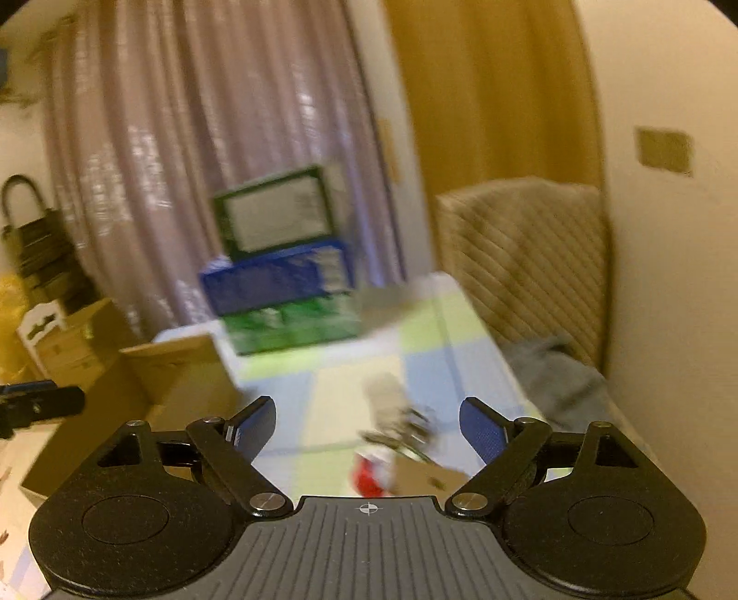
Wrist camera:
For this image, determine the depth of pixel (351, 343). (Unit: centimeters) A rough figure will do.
63 cm
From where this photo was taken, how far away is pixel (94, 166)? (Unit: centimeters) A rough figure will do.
130 cm
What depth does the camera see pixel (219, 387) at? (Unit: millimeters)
491 mm
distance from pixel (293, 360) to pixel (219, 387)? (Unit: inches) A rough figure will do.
6 in
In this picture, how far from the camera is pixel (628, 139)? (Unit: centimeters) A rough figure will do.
55 cm
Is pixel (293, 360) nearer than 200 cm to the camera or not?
yes
